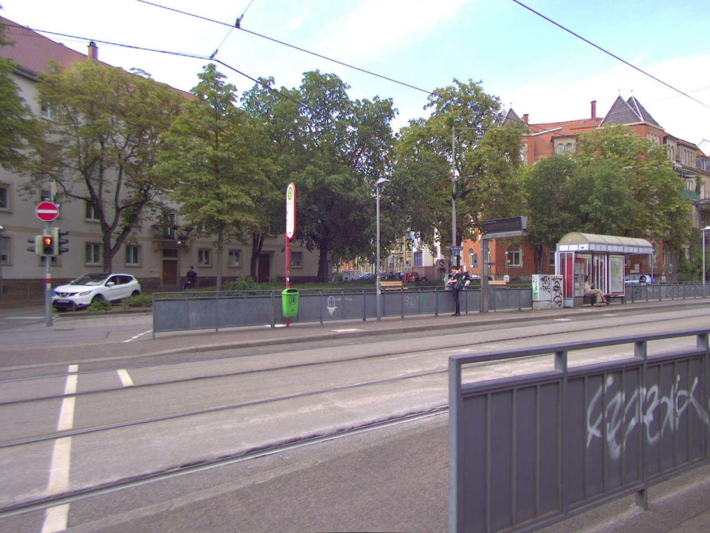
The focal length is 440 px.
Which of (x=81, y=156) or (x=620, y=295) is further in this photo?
(x=81, y=156)

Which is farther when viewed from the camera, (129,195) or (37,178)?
(129,195)

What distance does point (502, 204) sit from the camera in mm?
31073

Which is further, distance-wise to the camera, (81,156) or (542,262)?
(542,262)

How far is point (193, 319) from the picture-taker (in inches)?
410

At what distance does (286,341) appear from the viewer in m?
9.11

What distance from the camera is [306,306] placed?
471 inches

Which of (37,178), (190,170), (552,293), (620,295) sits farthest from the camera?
(37,178)

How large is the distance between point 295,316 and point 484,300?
7409 millimetres

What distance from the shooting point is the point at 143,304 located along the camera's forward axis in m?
17.6

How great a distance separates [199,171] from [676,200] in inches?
1644

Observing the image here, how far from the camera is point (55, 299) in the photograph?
18.4 m

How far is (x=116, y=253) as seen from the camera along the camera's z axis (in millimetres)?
33337

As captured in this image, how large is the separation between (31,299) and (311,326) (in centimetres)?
1945

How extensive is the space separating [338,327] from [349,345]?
5.52 feet

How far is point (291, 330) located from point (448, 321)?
14.8 ft

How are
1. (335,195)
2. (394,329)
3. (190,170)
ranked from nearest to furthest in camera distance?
(394,329), (190,170), (335,195)

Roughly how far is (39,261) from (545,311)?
3001 cm

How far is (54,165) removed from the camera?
2950 centimetres

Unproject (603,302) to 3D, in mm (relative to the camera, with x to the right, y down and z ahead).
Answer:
(10036, 1414, 17428)

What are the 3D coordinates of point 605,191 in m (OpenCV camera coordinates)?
(19.98, -5.71, 34.45)

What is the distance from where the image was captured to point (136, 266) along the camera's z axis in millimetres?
34687

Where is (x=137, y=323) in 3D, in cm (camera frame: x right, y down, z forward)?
(-673, 169, 1367)
